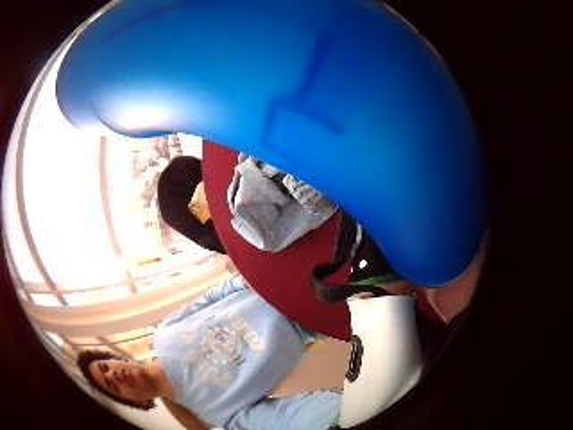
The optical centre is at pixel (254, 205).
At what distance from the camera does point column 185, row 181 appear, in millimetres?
Approx. 763 mm.
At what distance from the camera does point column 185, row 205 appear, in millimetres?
Approx. 741 mm.
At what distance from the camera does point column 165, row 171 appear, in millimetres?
Approx. 730 mm.
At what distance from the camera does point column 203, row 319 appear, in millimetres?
Approx. 372 mm.
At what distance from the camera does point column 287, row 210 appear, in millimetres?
Approx. 272 mm.
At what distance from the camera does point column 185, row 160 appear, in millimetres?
Approx. 781 mm.
